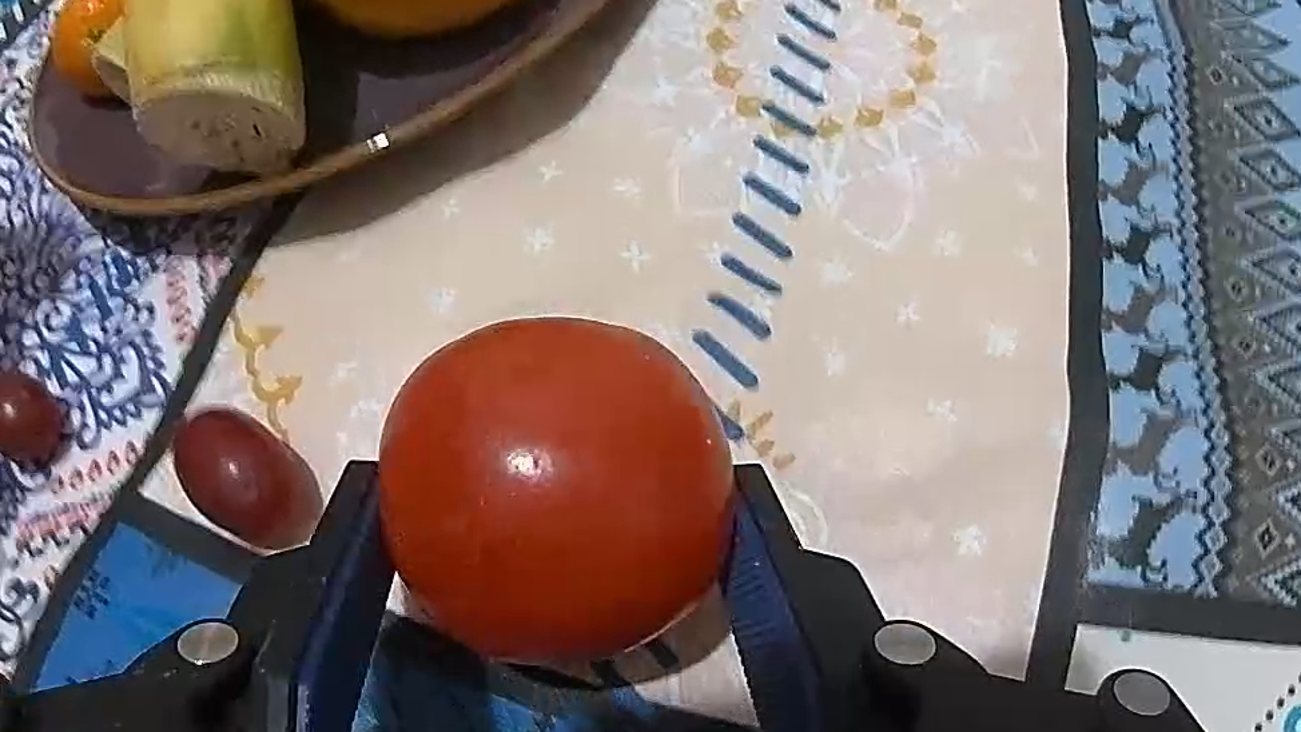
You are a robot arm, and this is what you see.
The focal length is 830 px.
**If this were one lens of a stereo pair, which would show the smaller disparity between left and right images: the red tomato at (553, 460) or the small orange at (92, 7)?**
The small orange

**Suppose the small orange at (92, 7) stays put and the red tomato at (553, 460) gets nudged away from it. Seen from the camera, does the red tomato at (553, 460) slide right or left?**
Right

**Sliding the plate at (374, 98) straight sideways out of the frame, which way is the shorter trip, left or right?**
Left

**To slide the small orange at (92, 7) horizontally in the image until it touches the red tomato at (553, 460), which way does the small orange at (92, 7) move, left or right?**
Right

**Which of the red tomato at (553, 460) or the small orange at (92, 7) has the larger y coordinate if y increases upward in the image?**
The small orange

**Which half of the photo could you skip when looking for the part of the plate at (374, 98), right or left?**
Right

